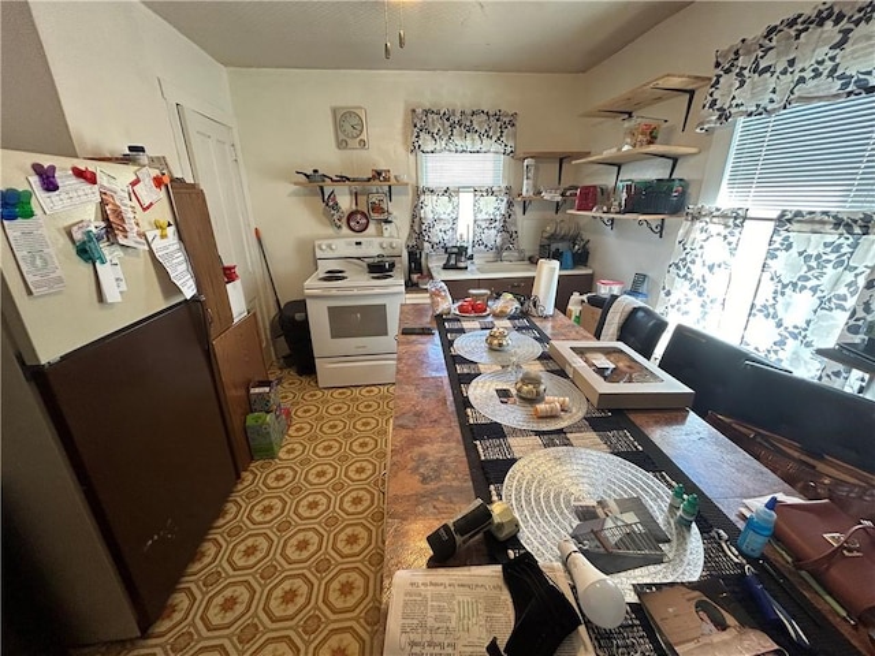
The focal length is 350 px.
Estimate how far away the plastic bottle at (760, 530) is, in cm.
61.7
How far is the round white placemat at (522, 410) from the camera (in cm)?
109.0
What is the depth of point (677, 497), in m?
0.705
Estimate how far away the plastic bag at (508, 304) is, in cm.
188.7
